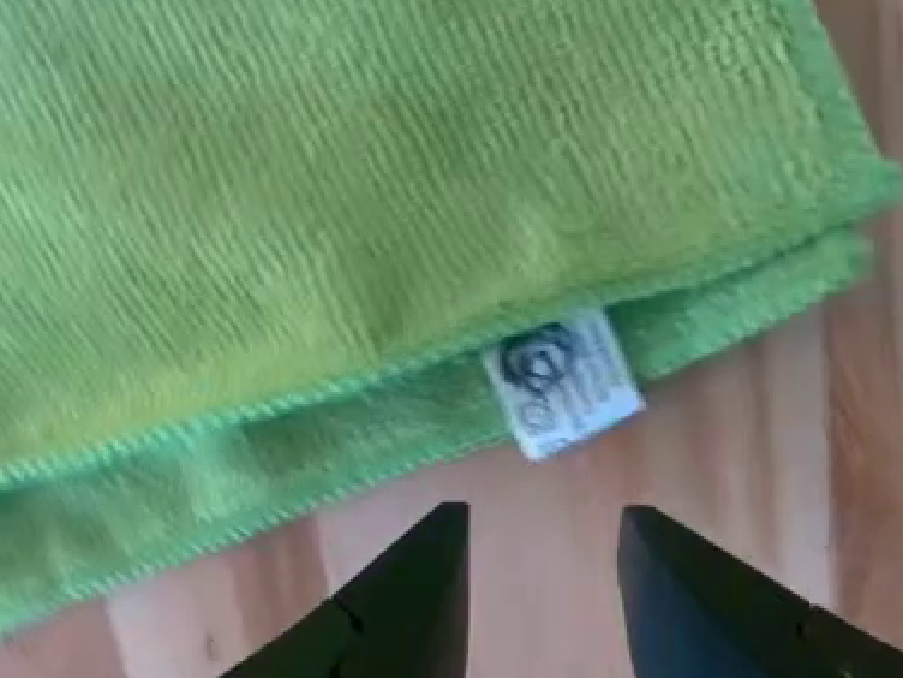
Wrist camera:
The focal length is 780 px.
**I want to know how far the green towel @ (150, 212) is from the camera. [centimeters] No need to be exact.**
13

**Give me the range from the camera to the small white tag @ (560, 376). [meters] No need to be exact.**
0.12

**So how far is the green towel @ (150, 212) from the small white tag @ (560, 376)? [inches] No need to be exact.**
3

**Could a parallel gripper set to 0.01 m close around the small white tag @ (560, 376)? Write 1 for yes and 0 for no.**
0

